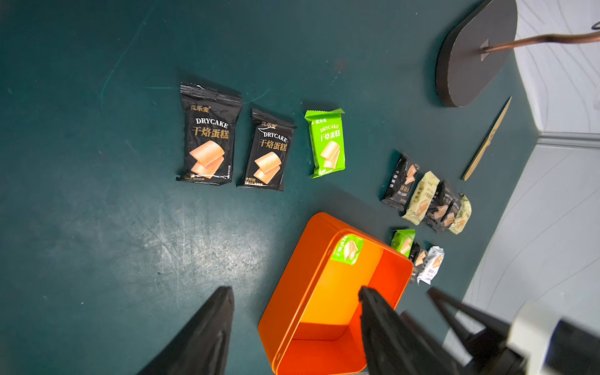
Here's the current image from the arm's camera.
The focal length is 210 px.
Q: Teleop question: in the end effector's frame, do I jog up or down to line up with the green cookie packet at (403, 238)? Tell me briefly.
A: Move the gripper down.
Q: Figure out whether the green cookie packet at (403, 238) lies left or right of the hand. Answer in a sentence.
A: With respect to the fingers, the green cookie packet at (403, 238) is located on the right.
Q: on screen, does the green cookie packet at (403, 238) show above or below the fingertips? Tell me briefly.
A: The green cookie packet at (403, 238) appears above the fingertips in the picture.
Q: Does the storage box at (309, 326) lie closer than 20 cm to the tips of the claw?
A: No
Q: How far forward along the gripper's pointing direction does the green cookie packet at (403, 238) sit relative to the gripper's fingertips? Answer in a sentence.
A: The axial distance from the jaws to the green cookie packet at (403, 238) is 22.5 cm.
